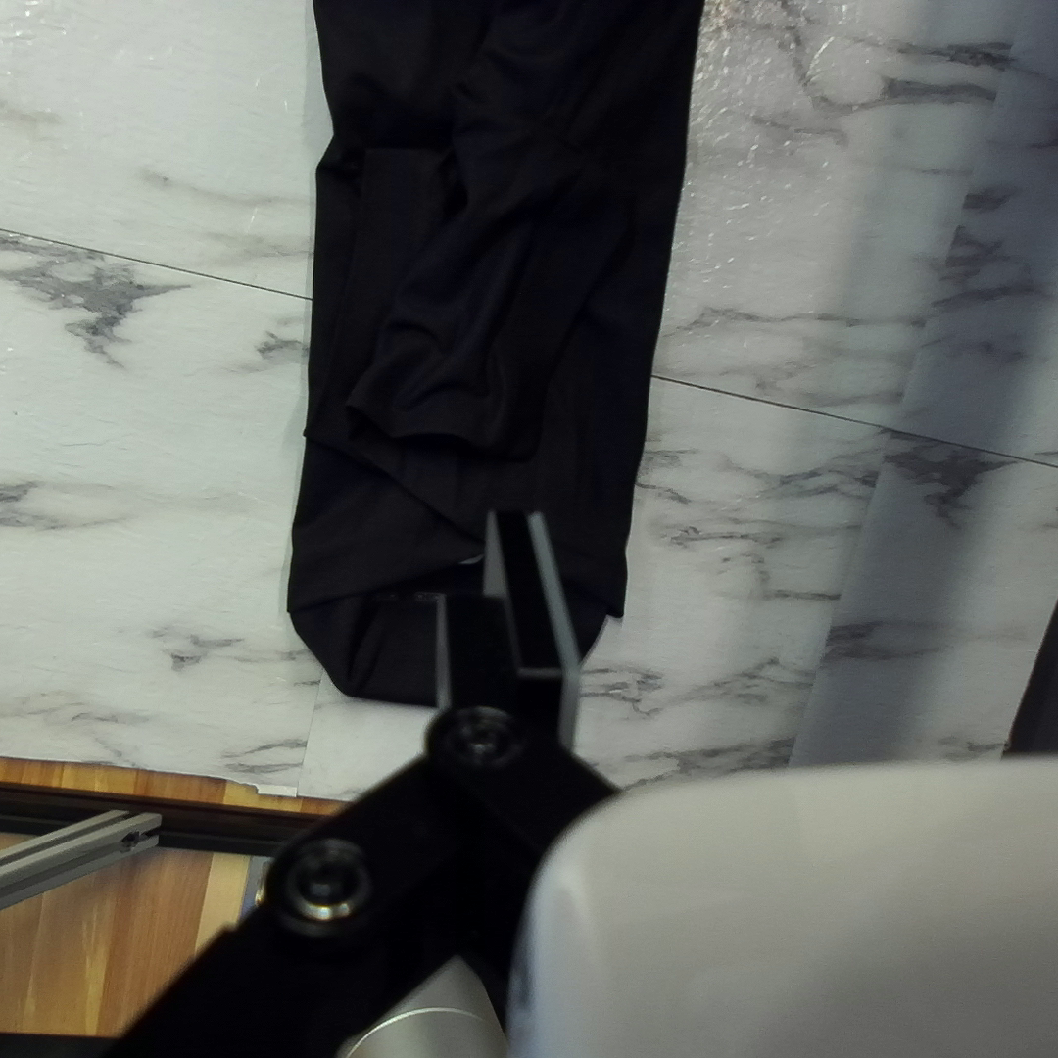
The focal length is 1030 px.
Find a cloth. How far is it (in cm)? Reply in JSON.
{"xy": [508, 101], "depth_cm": 48.8}
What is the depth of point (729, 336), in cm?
58.1
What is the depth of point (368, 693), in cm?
58.3
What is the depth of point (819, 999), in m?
0.06
